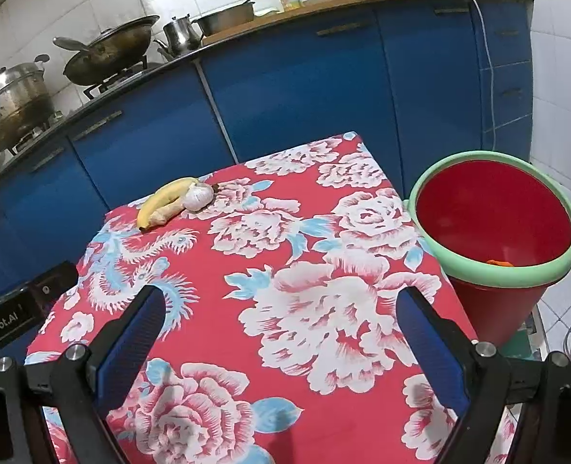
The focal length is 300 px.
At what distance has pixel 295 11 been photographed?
21.12 inches

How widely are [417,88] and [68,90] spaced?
1311 millimetres

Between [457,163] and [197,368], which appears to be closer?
[197,368]

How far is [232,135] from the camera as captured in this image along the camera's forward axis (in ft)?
2.279

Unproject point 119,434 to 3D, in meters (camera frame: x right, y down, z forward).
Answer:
(-0.153, 0.195, 0.198)

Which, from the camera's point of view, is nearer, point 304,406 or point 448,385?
point 448,385

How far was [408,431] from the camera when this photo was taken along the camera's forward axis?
0.157 meters

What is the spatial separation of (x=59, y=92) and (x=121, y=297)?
1.104 meters

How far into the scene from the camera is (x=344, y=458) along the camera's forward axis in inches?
6.16

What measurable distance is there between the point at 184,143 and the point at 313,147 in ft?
1.102

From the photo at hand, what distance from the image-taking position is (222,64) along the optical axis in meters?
0.591

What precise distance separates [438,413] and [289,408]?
110 millimetres

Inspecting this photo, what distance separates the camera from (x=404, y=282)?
0.839 feet

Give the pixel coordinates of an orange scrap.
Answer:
(499, 263)

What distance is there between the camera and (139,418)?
0.211 meters

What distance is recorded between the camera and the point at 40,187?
621 mm

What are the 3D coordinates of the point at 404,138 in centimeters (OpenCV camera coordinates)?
(35.8, -27.4, 80.9)

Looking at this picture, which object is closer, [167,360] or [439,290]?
[439,290]
